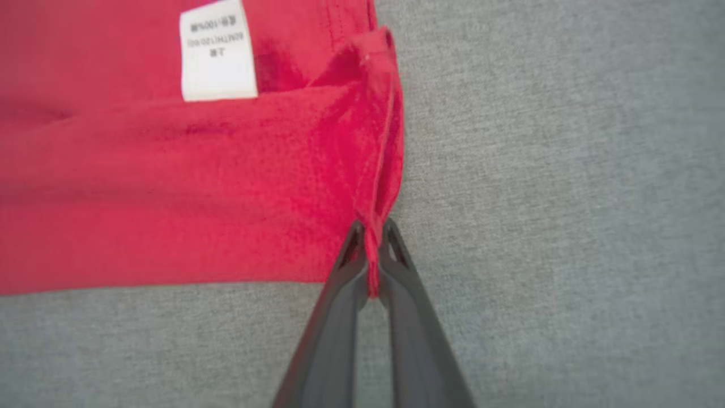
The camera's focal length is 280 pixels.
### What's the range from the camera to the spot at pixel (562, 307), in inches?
3.9in.

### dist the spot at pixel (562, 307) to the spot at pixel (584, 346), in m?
0.016m.

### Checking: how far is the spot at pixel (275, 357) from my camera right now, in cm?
10.4cm.

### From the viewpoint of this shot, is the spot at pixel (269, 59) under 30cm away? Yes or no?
Yes.

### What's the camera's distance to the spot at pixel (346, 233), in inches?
4.1in.

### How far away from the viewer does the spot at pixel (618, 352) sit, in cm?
9.8cm.

